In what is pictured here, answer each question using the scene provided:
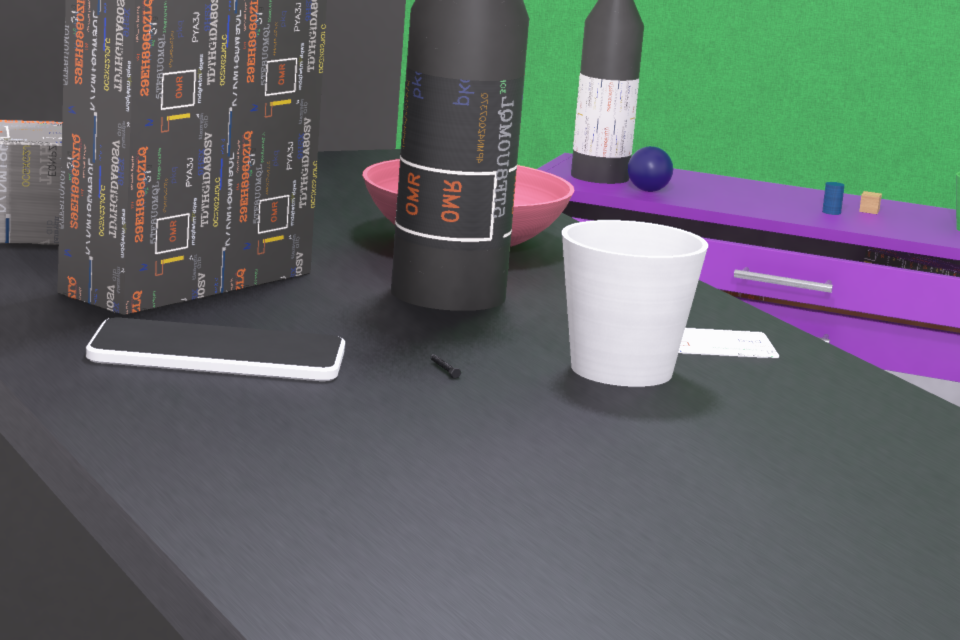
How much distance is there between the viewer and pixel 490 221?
4.808 ft

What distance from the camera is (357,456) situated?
1192 mm

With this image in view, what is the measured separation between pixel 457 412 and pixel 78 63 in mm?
332

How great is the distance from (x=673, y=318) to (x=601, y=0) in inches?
81.51

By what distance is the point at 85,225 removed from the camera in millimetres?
1412

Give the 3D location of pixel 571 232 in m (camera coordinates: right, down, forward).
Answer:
(0.055, -0.052, 1.367)

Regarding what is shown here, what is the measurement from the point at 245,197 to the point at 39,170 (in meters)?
0.163

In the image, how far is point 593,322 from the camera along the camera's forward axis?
1.337 m

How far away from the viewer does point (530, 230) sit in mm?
1609

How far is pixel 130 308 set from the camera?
4.617 feet

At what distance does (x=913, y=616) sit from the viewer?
104.3 cm

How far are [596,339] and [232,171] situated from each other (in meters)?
0.272

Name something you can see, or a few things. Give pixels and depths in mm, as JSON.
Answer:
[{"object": "card", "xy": [726, 343], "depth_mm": 1447}, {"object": "bolt", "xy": [446, 366], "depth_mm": 1342}]

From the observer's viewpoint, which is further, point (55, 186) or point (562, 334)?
point (55, 186)

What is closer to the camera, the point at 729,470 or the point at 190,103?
the point at 729,470

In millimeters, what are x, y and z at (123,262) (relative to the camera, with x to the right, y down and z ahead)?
(-217, -35, 1396)

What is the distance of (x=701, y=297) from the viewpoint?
5.097 feet

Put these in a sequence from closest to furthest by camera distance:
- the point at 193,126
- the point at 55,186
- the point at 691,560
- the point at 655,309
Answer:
the point at 691,560 → the point at 655,309 → the point at 193,126 → the point at 55,186
